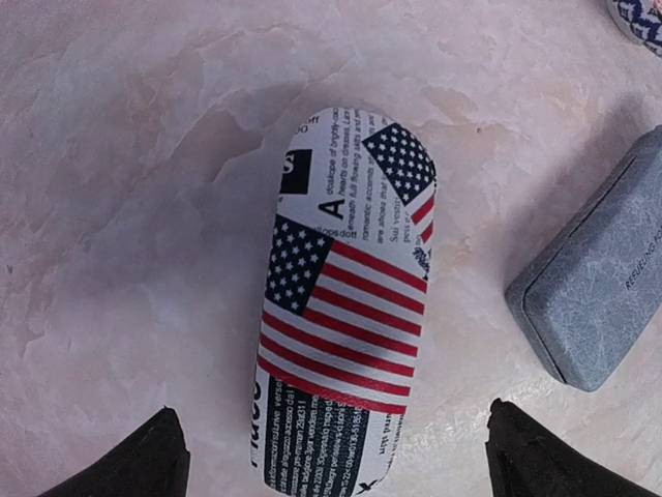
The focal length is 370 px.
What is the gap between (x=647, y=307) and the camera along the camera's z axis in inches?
5.44

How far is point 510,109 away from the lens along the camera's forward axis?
0.163 meters

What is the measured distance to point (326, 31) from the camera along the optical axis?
0.155 metres

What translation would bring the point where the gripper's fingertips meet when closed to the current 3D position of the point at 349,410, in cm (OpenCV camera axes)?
(0.5, 0.7, 2.7)

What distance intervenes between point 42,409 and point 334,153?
20.7cm

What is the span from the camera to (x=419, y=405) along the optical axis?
164 millimetres

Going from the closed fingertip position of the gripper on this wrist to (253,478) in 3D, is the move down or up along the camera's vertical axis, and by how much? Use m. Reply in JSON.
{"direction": "down", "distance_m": 0.066}

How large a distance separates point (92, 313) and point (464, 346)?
0.595 feet

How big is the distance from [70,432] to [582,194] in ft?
1.031

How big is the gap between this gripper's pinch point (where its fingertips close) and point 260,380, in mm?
39

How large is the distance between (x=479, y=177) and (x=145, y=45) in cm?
17.8

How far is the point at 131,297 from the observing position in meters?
0.151

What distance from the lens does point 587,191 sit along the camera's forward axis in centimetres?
16.9

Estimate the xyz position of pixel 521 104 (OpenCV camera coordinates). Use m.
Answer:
(0.100, -0.076, 0.164)

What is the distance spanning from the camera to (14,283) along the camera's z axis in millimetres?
144

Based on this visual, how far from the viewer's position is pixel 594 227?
0.457ft

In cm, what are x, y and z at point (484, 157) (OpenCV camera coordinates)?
(7.4, -4.4, 16.3)

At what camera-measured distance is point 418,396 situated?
6.44 inches

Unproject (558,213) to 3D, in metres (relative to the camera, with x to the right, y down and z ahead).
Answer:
(0.119, -0.019, 0.167)

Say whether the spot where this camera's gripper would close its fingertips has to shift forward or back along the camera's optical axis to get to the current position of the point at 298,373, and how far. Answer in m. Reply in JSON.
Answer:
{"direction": "forward", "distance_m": 0.024}

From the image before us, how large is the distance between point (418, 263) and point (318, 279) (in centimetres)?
3.7

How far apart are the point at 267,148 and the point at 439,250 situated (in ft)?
0.293
